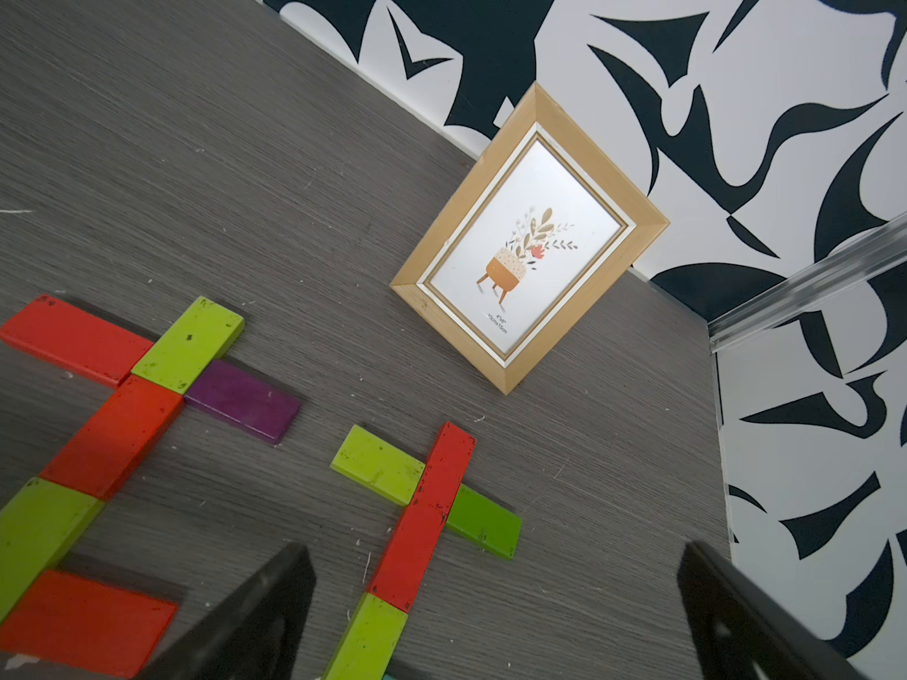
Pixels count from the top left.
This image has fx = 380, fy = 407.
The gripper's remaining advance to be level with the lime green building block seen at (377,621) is 0.073 m.
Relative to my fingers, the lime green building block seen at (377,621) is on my left.
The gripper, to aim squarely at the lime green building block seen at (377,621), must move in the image down.
